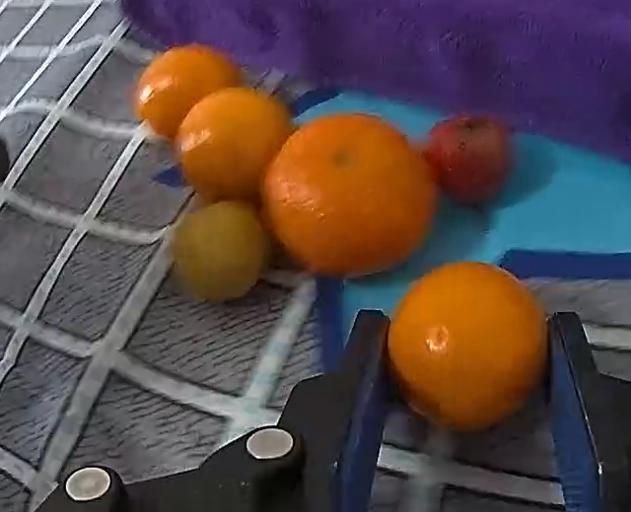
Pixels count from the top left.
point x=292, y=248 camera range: 14cm.
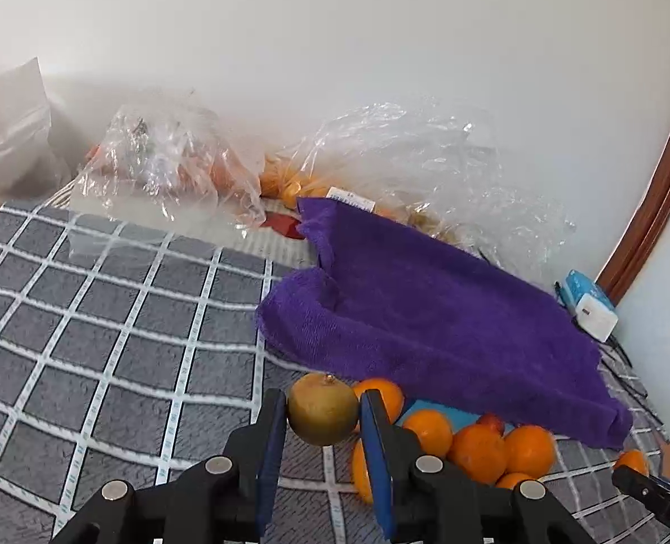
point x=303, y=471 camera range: 15cm.
